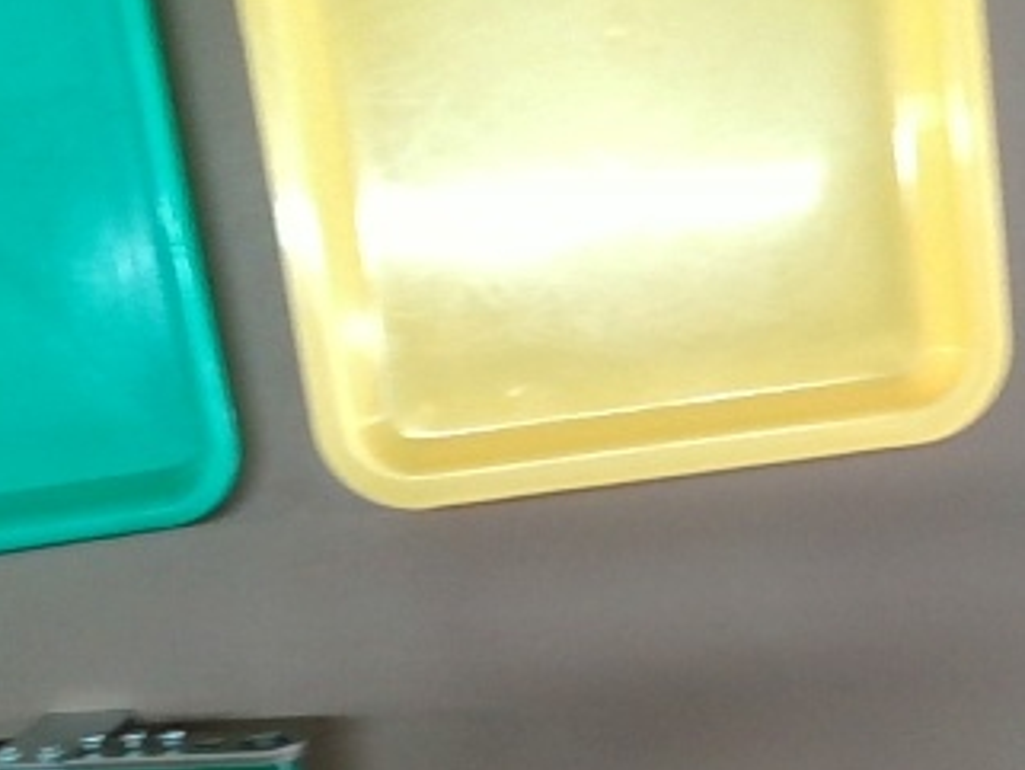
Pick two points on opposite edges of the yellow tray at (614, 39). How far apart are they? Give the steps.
Actual span ≈ 26.3 cm
Opposite edges: (267, 138), (986, 76)
Span in pixels = √((986 − 267)² + (138 − 76)²) = 722 px
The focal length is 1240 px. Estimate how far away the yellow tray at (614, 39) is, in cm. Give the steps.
Distance = focal length × actual span ÷ span in pixels = 1240 × 26.3 ÷ 722 = 45.2 cm
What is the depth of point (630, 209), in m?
0.479
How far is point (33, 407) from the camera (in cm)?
48.5
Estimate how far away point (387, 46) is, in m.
0.467
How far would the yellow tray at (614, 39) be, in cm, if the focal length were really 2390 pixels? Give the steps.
Distance = focal length × actual span ÷ span in pixels = 2390 × 26.3 ÷ 722 = 87.1 cm
